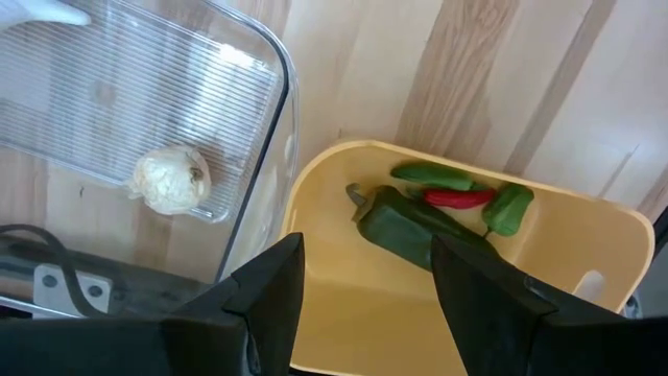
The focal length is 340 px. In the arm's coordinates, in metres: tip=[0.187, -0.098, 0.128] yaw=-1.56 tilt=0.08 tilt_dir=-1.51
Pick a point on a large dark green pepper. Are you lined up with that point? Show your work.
Large dark green pepper: at (400, 222)
Spot straight below the gripper: (337, 154)
Offset right in the picture ≈ 0.039 m
Offset up in the picture ≈ -0.038 m
Picture right, in the arm's axes = (cos(yaw), sin(yaw)) = (cos(-1.56), sin(-1.56)) = (0.011, -1.000)
Picture up, in the arm's axes = (-sin(yaw), cos(yaw)) = (1.000, 0.011)
Move = offset right × picture right + offset up × picture up = 0.039 × (0.011, -1.000) + (-0.038) × (1.000, 0.011) = (-0.038, -0.039) m
Goal = tip + move = (0.187, -0.098) + (-0.038, -0.039) = (0.149, -0.137) m
Length of the move = √((-0.038)² + (-0.039)²) = 0.054 m
Lined up (within 0.02 m)? 0.054 ≥ 0.02, so no
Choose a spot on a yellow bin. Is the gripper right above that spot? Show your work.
Yellow bin: at (372, 332)
Spot straight below the gripper: (337, 154)
Offset right in the picture ≈ 0.021 m
Offset up in the picture ≈ -0.121 m
Picture right, in the arm's axes = (cos(yaw), sin(yaw)) = (cos(-1.56), sin(-1.56)) = (0.011, -1.000)
Picture up, in the arm's axes = (-sin(yaw), cos(yaw)) = (1.000, 0.011)
Move = offset right × picture right + offset up × picture up = 0.021 × (0.011, -1.000) + (-0.121) × (1.000, 0.011) = (-0.121, -0.022) m
Goal = tip + move = (0.187, -0.098) + (-0.121, -0.022) = (0.066, -0.120) m
Length of the move = √((-0.121)² + (-0.022)²) = 0.123 m
Lined up (within 0.02 m)? 0.123 ≥ 0.02, so no
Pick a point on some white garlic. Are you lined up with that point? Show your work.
White garlic: at (170, 182)
Spot straight below the gripper: (337, 154)
Offset right in the picture ≈ -0.101 m
Offset up in the picture ≈ -0.006 m
Picture right, in the arm's axes = (cos(yaw), sin(yaw)) = (cos(-1.56), sin(-1.56)) = (0.011, -1.000)
Picture up, in the arm's axes = (-sin(yaw), cos(yaw)) = (1.000, 0.011)
Move = offset right × picture right + offset up × picture up = -0.101 × (0.011, -1.000) + (-0.006) × (1.000, 0.011) = (-0.007, 0.101) m
Goal = tip + move = (0.187, -0.098) + (-0.007, 0.101) = (0.180, 0.003) m
Length of the move = √((-0.007)² + 0.101²) = 0.101 m
Lined up (within 0.02 m)? 0.101 ≥ 0.02, so no
